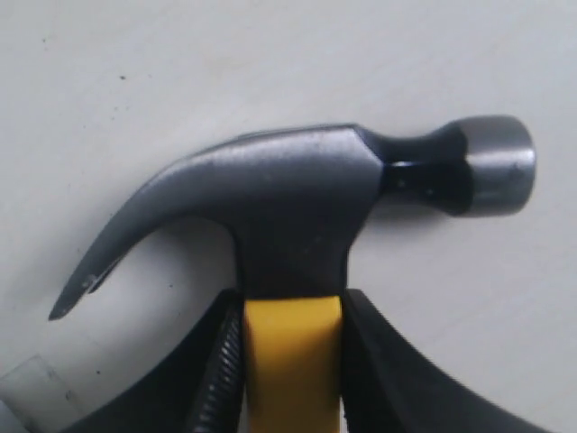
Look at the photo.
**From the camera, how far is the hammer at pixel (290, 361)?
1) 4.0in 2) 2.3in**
1) 4.0in

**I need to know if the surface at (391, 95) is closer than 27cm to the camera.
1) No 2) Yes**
2) Yes

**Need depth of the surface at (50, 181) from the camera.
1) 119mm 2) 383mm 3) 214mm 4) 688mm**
1) 119mm

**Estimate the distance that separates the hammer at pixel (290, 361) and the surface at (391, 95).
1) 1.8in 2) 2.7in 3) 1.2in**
2) 2.7in

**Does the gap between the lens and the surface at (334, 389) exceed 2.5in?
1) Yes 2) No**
1) Yes

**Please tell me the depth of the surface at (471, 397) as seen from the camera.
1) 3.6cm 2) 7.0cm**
2) 7.0cm

